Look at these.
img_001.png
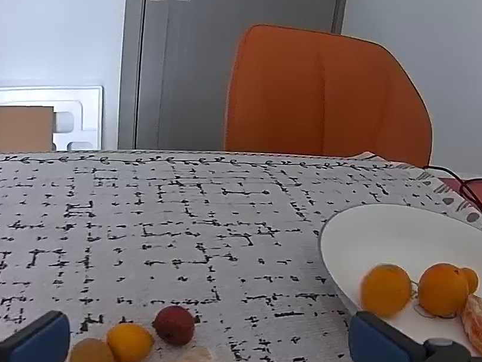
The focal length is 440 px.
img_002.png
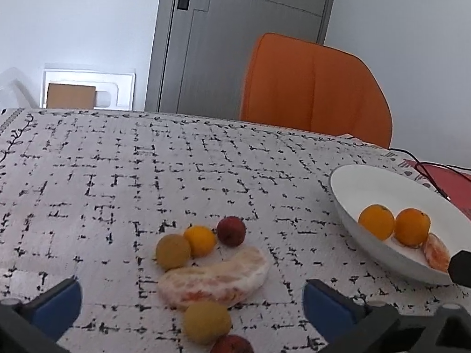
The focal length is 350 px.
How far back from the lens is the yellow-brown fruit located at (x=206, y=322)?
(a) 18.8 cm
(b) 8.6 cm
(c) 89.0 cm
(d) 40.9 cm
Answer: (a) 18.8 cm
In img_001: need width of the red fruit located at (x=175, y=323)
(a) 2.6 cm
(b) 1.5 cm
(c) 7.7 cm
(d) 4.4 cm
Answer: (a) 2.6 cm
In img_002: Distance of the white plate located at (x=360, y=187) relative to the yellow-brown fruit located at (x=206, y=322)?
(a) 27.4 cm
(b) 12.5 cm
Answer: (a) 27.4 cm
